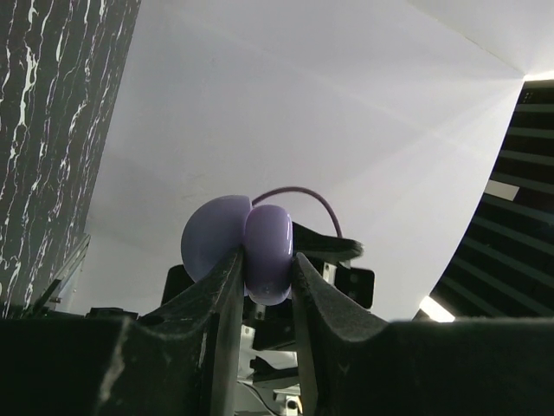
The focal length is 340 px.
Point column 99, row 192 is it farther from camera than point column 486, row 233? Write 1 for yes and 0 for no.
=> 0
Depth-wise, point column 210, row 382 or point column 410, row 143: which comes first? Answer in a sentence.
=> From the camera's viewpoint, the closer of point column 210, row 382 and point column 410, row 143 is point column 210, row 382.
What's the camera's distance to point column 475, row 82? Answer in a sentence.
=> The z-distance from the camera to point column 475, row 82 is 86.0 centimeters.
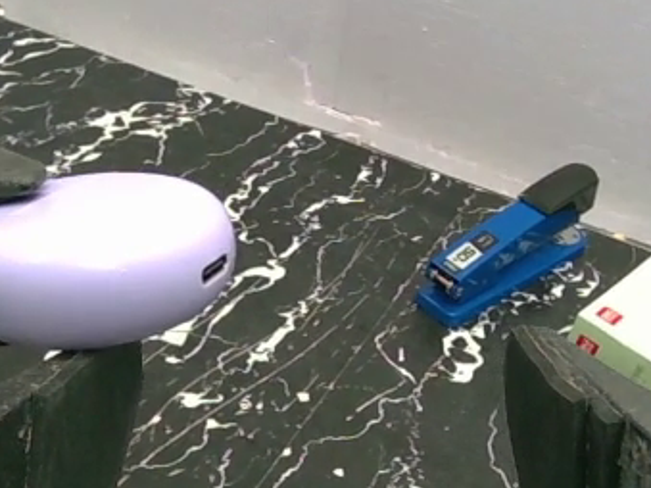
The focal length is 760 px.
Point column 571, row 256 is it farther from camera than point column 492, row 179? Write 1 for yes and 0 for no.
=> 0
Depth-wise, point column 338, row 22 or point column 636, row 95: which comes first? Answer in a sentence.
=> From the camera's viewpoint, the closer of point column 338, row 22 and point column 636, row 95 is point column 636, row 95.
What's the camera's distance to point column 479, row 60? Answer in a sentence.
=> The z-distance from the camera to point column 479, row 60 is 56.6 centimeters.
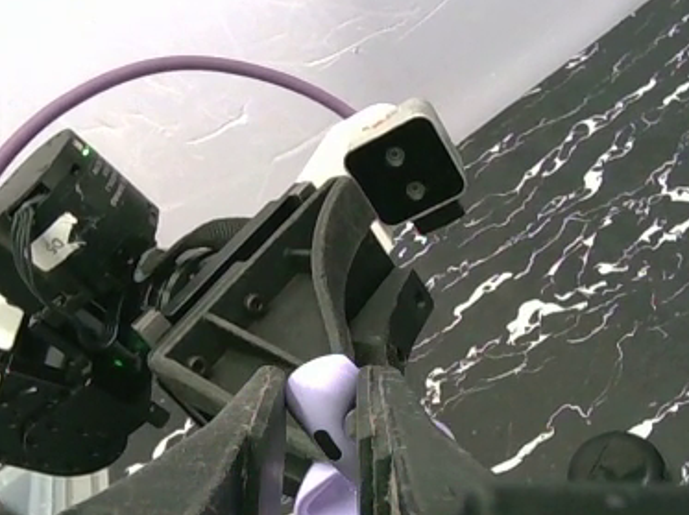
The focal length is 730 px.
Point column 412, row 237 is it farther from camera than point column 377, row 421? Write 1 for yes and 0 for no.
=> 1
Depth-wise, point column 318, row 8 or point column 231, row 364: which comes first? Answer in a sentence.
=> From the camera's viewpoint, the closer of point column 318, row 8 and point column 231, row 364 is point column 231, row 364.
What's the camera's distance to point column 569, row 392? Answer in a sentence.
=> The z-distance from the camera to point column 569, row 392 is 43.5 centimeters.
